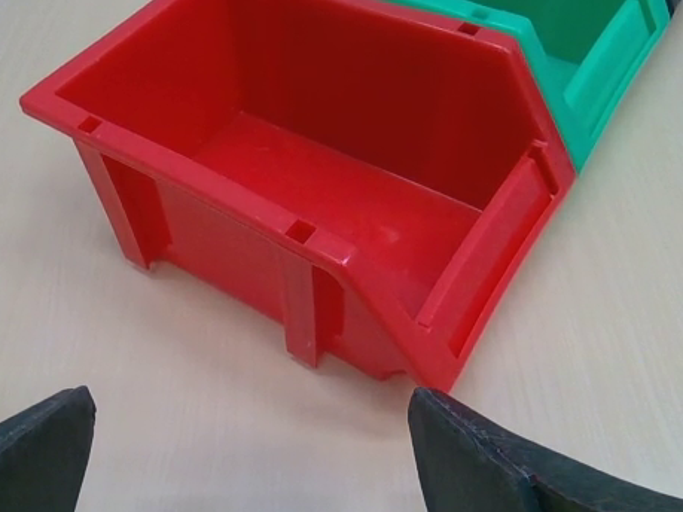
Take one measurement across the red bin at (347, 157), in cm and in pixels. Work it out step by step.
Actual size ≈ 18.2 cm
Edges: (115, 28), (518, 264)
Size in the image = √((518 - 115)² + (264 - 28)²) = 467 px
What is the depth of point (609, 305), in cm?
23.4
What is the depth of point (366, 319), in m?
0.19
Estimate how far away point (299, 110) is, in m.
0.28
